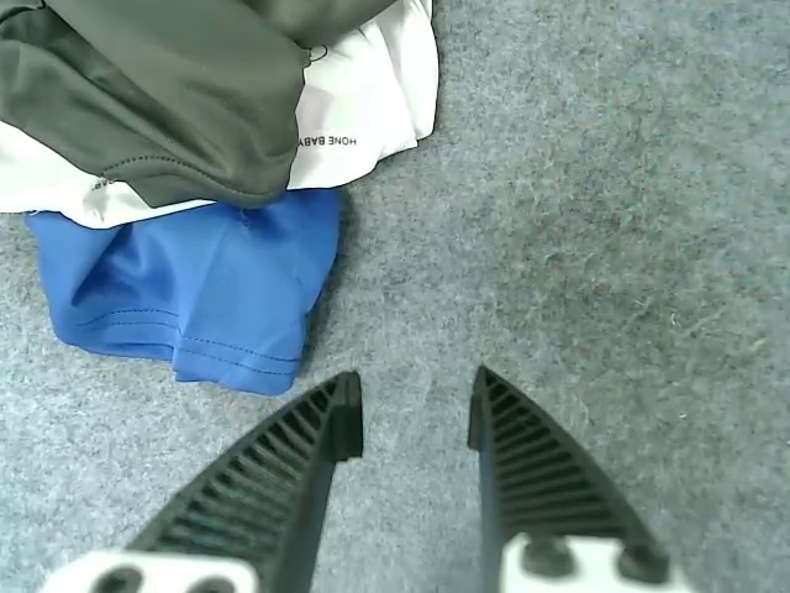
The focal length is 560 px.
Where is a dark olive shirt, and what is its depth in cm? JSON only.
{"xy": [148, 88], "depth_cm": 20.0}
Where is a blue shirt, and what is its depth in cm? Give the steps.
Pixel: (199, 297)
Opposite edges: (50, 313), (322, 289)
Apparent size = √((322 − 50)² + (313 − 289)²) = 273 px
Actual size ≈ 12.2 cm
Depth = focal length × actual size ÷ apparent size = 560 × 12.2 ÷ 273 = 25.0 cm
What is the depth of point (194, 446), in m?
0.268
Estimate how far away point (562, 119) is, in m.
0.274
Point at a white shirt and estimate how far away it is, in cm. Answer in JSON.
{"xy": [364, 111], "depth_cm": 24.8}
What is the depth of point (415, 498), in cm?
25.6
